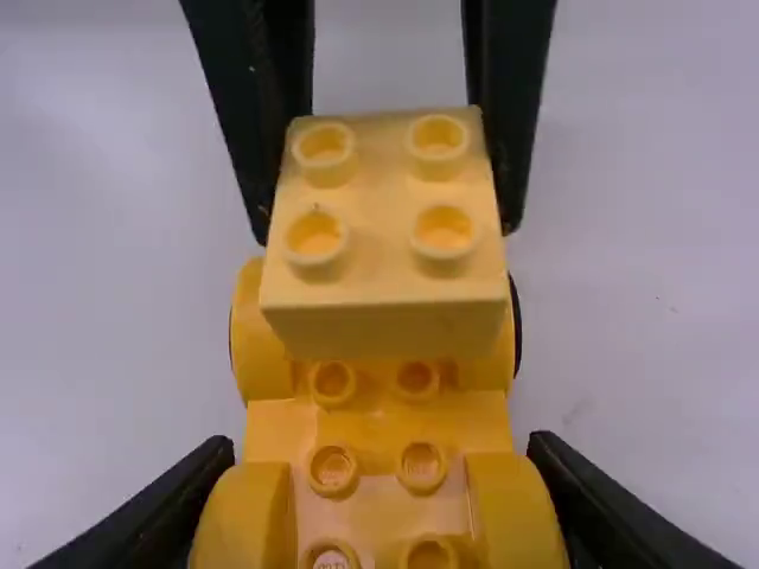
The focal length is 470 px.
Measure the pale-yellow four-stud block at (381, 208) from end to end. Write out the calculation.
Physical size: about 4.0 cm
Edges: (379, 113), (385, 357)
Apparent size = sqrt((385 - 379)^2 + (357 - 113)^2) = 244 px
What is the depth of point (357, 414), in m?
0.086
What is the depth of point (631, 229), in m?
0.138
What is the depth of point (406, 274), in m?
0.061
